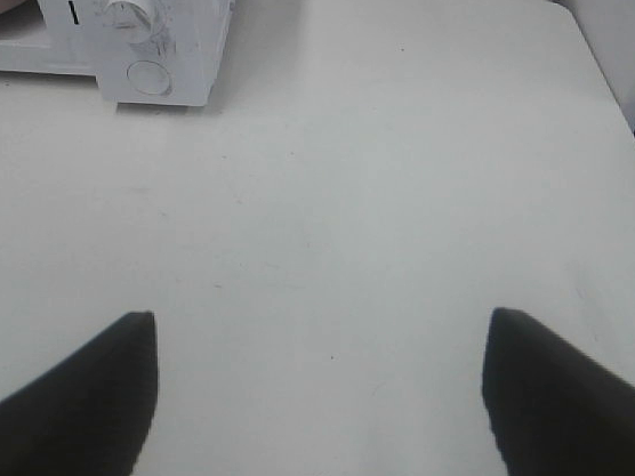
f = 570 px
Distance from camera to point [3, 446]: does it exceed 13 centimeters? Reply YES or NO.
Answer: NO
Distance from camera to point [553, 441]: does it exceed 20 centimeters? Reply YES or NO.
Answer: NO
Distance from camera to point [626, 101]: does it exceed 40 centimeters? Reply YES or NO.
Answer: YES
